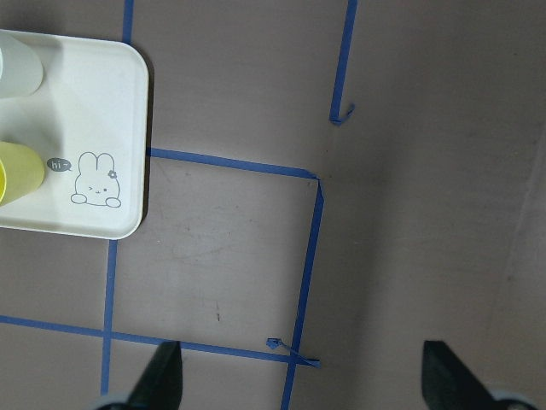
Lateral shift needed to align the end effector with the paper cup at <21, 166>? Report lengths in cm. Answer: Left 28.2 centimetres.
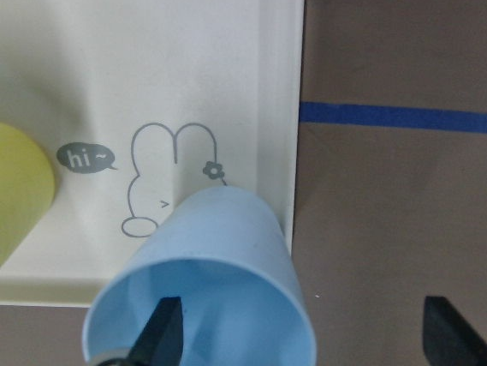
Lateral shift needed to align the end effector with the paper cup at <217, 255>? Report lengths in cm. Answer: Left 3.1 centimetres.
